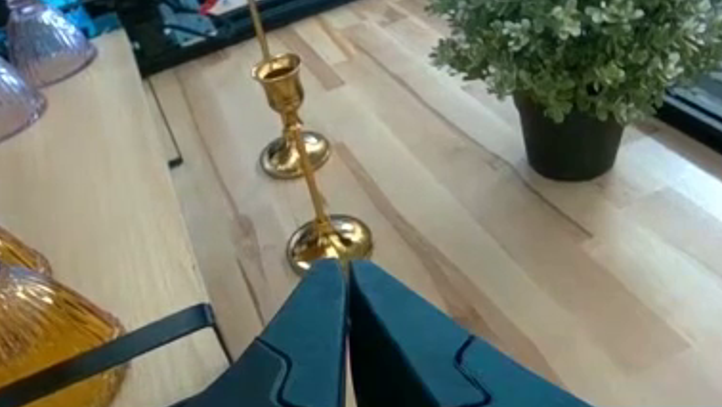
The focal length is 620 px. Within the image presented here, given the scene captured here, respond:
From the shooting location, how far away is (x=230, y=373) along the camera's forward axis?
66 mm

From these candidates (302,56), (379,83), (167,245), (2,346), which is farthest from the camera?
(302,56)

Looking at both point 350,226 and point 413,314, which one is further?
point 350,226

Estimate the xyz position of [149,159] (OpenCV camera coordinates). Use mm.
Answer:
(-120, -25, 341)

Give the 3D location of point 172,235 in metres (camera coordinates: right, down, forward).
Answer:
(-0.090, 0.015, 0.286)

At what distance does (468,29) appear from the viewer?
1.363 ft

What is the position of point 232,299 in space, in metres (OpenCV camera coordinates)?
(-0.098, 0.071, 0.459)

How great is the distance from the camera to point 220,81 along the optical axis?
73.9cm

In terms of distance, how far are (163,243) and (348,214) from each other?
0.788 feet

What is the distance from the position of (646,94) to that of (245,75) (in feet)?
1.58

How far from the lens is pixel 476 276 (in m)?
0.44

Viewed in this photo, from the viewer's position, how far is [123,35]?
49.7 centimetres

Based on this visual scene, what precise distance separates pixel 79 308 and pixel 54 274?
0.225ft

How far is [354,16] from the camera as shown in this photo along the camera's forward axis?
0.81 m

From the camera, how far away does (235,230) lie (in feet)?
1.70

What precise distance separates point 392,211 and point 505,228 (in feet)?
0.29

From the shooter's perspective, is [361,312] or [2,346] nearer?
[361,312]

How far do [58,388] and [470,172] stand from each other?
383 millimetres

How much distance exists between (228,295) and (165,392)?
243 mm

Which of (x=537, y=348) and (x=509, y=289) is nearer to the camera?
(x=537, y=348)

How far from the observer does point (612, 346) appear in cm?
38.1

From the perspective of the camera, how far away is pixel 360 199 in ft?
1.71

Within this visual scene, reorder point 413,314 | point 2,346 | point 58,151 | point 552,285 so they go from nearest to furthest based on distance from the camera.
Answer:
point 413,314 → point 2,346 → point 58,151 → point 552,285
